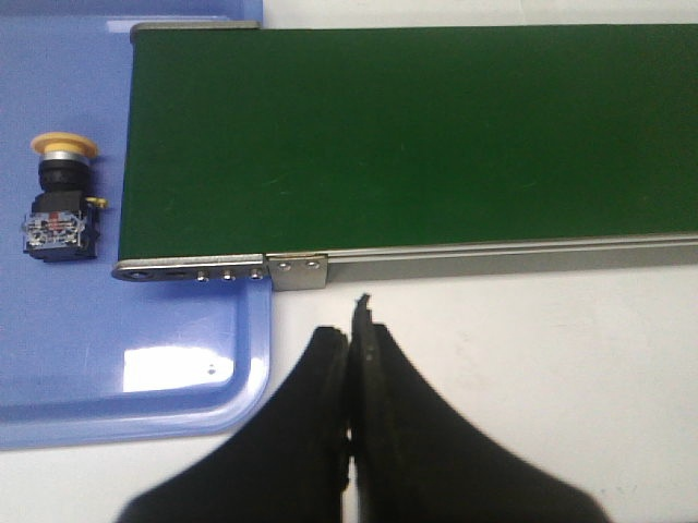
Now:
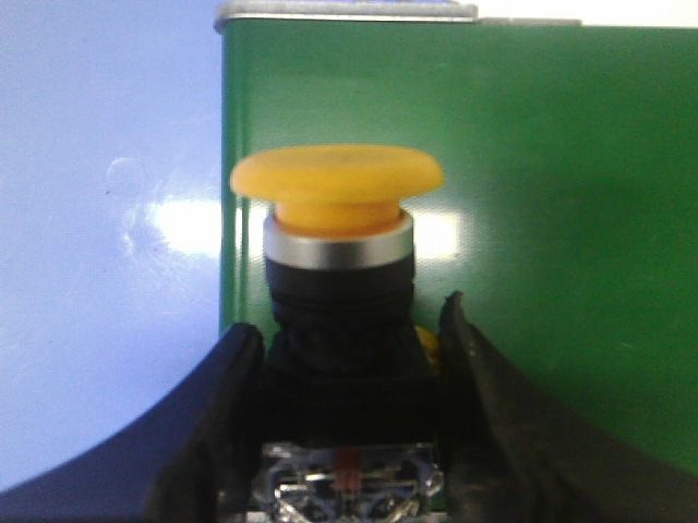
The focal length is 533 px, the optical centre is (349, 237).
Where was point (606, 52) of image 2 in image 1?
[325, 35]
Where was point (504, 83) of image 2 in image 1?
[275, 49]
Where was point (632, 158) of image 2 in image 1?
[342, 79]
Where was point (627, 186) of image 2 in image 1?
[341, 91]
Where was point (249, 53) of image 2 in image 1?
[144, 40]
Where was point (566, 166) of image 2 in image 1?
[309, 83]
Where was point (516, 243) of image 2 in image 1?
[286, 119]
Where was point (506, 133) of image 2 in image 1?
[277, 70]
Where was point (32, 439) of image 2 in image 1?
out of view
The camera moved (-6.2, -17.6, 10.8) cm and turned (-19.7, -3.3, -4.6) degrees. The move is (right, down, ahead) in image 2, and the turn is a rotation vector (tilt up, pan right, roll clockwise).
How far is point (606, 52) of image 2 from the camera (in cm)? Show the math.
Same point in image 1: (325, 35)
Lens distortion: small
Without the rotation = (325, 35) rotated by (19.7, 3.3, 4.6) degrees = (383, -218)
Disparity in y = -218 - 52 = -270 px
Pixels from centre = -218 - 237 = -455 px
Depth = (focal length * move down - pixels from centre * move ahead) / disparity = (533 * (-17.6) - (-455) * 10.8) / (-270) = (-9380.8 - (-4914)) / (-270) = -4466.8 / (-270) = 16.5 cm
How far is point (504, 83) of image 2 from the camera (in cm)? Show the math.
Same point in image 1: (275, 49)
Lens distortion: small
Without the rotation = (275, 49) rotated by (19.7, 3.3, 4.6) degrees = (321, -200)
Disparity in y = -200 - 83 = -283 px
Pixels from centre = -200 - 237 = -437 px
Depth = (focal length * move down - pixels from centre * move ahead) / disparity = (533 * (-17.6) - (-437) * 10.8) / (-283) = (-9380.8 - (-4719.6)) / (-283) = -4661.2 / (-283) = 16.5 cm
